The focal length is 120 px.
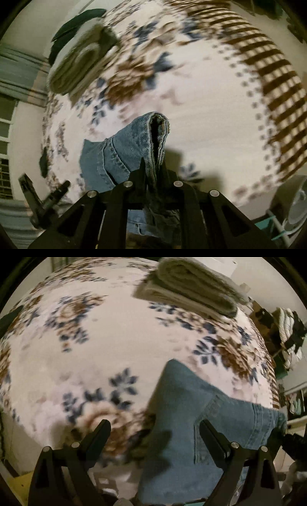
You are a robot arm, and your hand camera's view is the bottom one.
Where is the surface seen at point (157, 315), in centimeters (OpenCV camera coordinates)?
(0.4, -17.8, 25.1)

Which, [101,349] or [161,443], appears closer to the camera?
[161,443]

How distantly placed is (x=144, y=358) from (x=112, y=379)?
0.224 feet

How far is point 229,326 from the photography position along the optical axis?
32.8cm

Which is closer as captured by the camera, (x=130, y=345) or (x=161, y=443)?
(x=161, y=443)

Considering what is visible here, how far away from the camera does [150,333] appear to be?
0.229 metres

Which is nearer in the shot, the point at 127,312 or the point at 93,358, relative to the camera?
the point at 93,358

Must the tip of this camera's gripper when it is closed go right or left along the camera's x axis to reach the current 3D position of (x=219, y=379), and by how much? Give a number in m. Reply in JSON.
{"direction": "right", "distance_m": 0.143}

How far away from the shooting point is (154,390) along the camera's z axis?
0.197 metres

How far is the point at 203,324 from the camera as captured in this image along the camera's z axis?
11.01 inches

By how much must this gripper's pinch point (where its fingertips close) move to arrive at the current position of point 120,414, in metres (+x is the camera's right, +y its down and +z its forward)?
(-0.054, 0.008, 0.042)

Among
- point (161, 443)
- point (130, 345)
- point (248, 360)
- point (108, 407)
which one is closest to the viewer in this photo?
point (161, 443)

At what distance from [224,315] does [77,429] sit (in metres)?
0.478

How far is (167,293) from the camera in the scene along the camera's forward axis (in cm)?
25.3

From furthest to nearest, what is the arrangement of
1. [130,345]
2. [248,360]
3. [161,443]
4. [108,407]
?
[248,360] → [130,345] → [108,407] → [161,443]

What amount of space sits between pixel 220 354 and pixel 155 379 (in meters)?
0.187

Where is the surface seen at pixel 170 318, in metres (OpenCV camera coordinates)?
(0.038, -0.171, 0.257)

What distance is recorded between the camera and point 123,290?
0.877 ft

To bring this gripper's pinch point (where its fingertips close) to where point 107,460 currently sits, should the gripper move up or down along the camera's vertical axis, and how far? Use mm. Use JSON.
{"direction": "down", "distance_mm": 78}

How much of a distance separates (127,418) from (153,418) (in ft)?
0.131

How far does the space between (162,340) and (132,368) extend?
0.287ft

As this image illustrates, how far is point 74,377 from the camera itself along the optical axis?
17.3 centimetres

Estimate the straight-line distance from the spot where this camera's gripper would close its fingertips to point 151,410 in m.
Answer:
0.054

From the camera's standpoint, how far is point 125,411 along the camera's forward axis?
0.175 m

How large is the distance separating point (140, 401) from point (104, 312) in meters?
0.231

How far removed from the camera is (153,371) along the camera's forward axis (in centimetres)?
20.9

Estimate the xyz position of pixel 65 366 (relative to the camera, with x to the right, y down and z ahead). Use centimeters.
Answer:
(-17.3, -3.8, 17.3)
